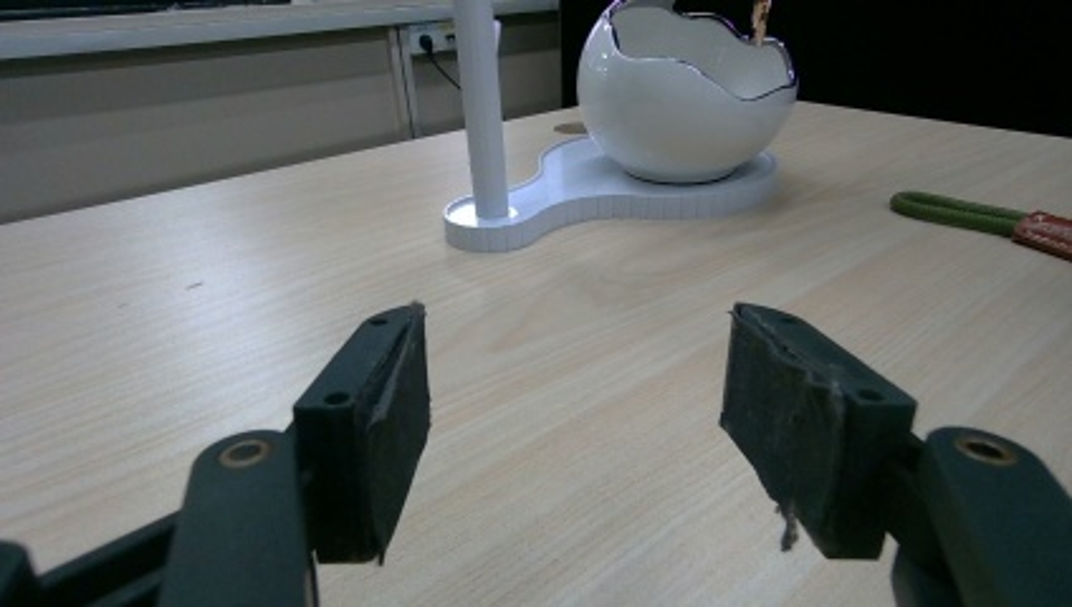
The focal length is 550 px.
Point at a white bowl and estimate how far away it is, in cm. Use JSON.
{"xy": [686, 92], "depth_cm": 29.4}
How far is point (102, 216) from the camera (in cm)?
38.2
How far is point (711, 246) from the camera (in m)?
0.30
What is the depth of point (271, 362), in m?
0.22
